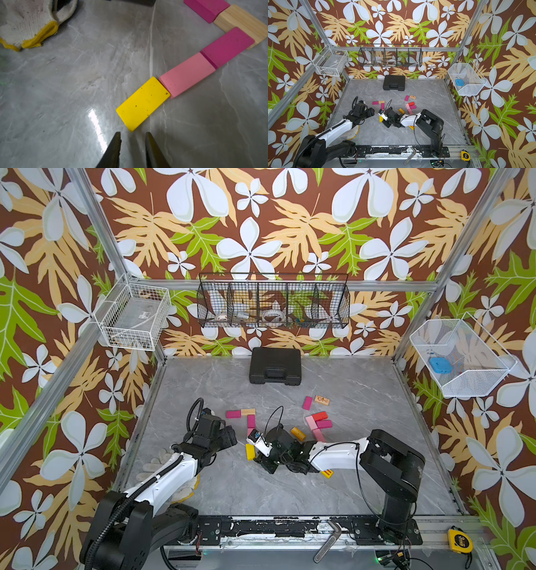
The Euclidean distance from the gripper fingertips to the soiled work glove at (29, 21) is 25 cm.
